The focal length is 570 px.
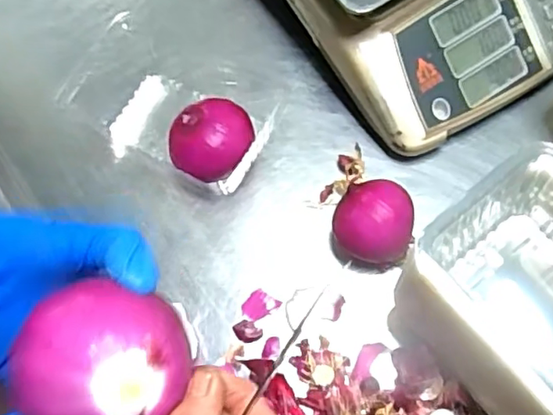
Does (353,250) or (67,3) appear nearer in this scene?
(353,250)

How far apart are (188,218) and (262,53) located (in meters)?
0.190

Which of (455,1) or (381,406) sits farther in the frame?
(455,1)

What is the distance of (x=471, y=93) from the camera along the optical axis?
0.534m

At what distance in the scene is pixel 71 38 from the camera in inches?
24.73

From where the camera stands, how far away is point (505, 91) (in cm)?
54.5

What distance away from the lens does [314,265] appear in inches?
19.74

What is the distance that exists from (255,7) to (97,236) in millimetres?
420

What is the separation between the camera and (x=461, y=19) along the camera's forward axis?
0.532m

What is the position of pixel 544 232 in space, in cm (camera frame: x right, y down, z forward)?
(19.8, 1.8, 39.9)

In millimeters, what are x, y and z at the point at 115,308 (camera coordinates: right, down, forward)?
(-72, 47, 265)

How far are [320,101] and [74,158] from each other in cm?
24.0

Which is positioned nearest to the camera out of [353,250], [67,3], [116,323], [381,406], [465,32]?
[116,323]

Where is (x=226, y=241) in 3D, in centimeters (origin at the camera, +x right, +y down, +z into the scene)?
(-4.3, 3.3, 52.6)

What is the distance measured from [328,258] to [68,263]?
260 millimetres

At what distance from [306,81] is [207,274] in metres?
0.219

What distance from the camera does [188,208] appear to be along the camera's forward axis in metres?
0.544

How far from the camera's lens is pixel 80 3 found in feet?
2.122

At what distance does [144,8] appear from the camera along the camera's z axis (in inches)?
25.07

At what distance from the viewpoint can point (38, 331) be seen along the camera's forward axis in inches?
10.17

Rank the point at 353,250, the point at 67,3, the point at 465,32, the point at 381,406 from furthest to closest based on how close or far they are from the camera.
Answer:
the point at 67,3, the point at 465,32, the point at 353,250, the point at 381,406

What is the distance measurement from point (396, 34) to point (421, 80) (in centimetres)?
4.4

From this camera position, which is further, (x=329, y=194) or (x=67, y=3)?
(x=67, y=3)
